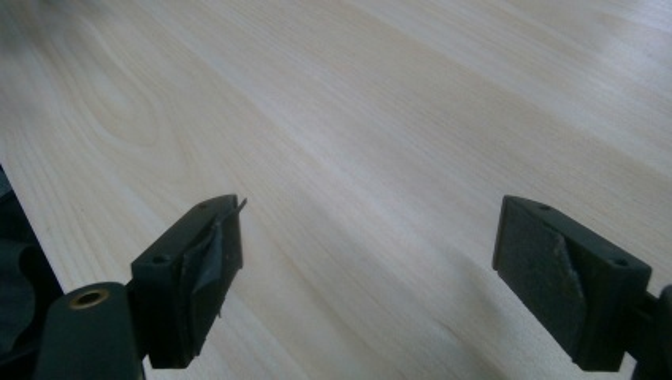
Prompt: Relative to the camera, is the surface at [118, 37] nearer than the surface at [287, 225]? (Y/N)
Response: N

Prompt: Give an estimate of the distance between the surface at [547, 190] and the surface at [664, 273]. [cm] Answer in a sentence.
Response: I get 4.2 cm.

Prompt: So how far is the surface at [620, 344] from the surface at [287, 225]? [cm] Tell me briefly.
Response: roughly 10.3 cm

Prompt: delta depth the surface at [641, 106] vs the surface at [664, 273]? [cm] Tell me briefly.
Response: Approximately 2.8 cm.

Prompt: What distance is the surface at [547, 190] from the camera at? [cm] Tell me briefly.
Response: Maybe 12.8 cm.

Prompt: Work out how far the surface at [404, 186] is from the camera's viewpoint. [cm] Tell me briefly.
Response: Looks like 13.6 cm.

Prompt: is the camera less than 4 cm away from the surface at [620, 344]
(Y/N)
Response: N

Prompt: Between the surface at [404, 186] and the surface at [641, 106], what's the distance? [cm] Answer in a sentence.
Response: It comes to 10.1 cm.

